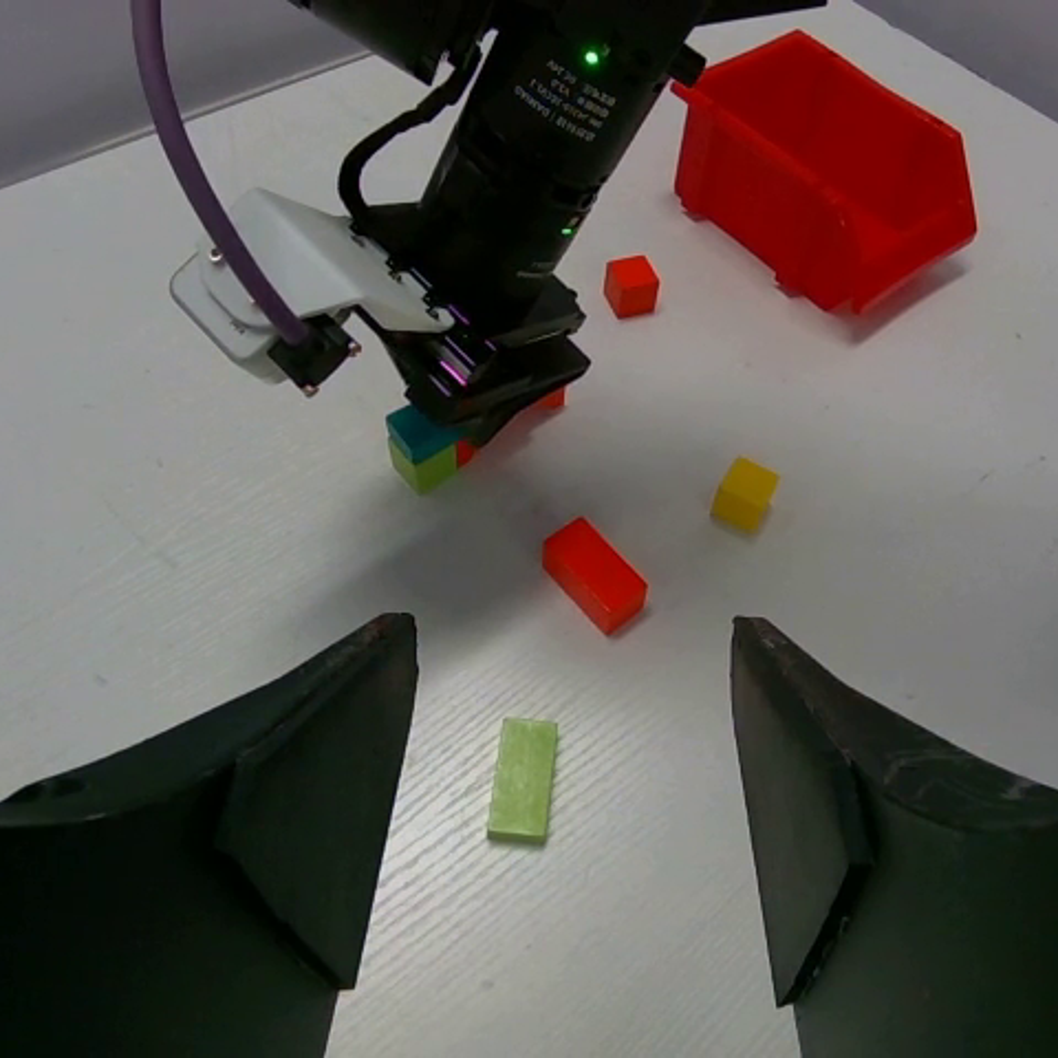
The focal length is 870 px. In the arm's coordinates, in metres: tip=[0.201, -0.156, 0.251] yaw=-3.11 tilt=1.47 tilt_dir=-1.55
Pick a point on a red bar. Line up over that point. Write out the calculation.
Red bar: at (596, 574)
Where the gripper would land: (524, 904)
Offset right in the image ≈ 0.025 m
Offset up in the image ≈ 0.142 m
Image right, in the arm's axes = (cos(yaw), sin(yaw)) = (cos(-3.11), sin(-3.11)) = (-1.000, -0.032)
Image up, in the arm's axes = (-sin(yaw), cos(yaw)) = (0.032, -1.000)
Move = offset right · image right + offset up · image up = 0.025 · (-1.000, -0.032) + 0.142 · (0.032, -1.000) = (-0.020, -0.143) m
Target = tip + move = (0.201, -0.156) + (-0.020, -0.143) = (0.181, -0.299) m
Length of the move = √((-0.020)² + (-0.143)²) = 0.144 m
Lined up before moving (within 0.02 m)? 0.144 ≥ 0.02, so no
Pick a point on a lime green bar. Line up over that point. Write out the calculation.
Lime green bar: at (523, 779)
Where the gripper would land: (524, 904)
Offset right in the image ≈ -0.003 m
Offset up in the image ≈ 0.048 m
Image right, in the arm's axes = (cos(yaw), sin(yaw)) = (cos(-3.11), sin(-3.11)) = (-1.000, -0.032)
Image up, in the arm's axes = (-sin(yaw), cos(yaw)) = (0.032, -1.000)
Move = offset right · image right + offset up · image up = -0.003 · (-1.000, -0.032) + 0.048 · (0.032, -1.000) = (0.005, -0.048) m
Target = tip + move = (0.201, -0.156) + (0.005, -0.048) = (0.206, -0.204) m
Length of the move = √(0.005² + (-0.048)²) = 0.048 m
Lined up before moving (within 0.02 m)? 0.048 ≥ 0.02, so no
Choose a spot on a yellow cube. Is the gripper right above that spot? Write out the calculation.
Yellow cube: at (743, 492)
Where the gripper would land: (524, 904)
Offset right in the image ≈ 0.099 m
Offset up in the image ≈ 0.195 m
Image right, in the arm's axes = (cos(yaw), sin(yaw)) = (cos(-3.11), sin(-3.11)) = (-1.000, -0.032)
Image up, in the arm's axes = (-sin(yaw), cos(yaw)) = (0.032, -1.000)
Move = offset right · image right + offset up · image up = 0.099 · (-1.000, -0.032) + 0.195 · (0.032, -1.000) = (-0.093, -0.198) m
Target = tip + move = (0.201, -0.156) + (-0.093, -0.198) = (0.108, -0.354) m
Length of the move = √((-0.093)² + (-0.198)²) = 0.219 m
Lined up (within 0.02 m)? 0.219 ≥ 0.02, so no
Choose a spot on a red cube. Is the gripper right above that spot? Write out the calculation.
Red cube: at (631, 285)
Where the gripper would land: (524, 904)
Offset right in the image ≈ 0.043 m
Offset up in the image ≈ 0.339 m
Image right, in the arm's axes = (cos(yaw), sin(yaw)) = (cos(-3.11), sin(-3.11)) = (-1.000, -0.032)
Image up, in the arm's axes = (-sin(yaw), cos(yaw)) = (0.032, -1.000)
Move = offset right · image right + offset up · image up = 0.043 · (-1.000, -0.032) + 0.339 · (0.032, -1.000) = (-0.032, -0.340) m
Target = tip + move = (0.201, -0.156) + (-0.032, -0.340) = (0.169, -0.496) m
Length of the move = √((-0.032)² + (-0.340)²) = 0.342 m
Lined up (within 0.02 m)? 0.342 ≥ 0.02, so no
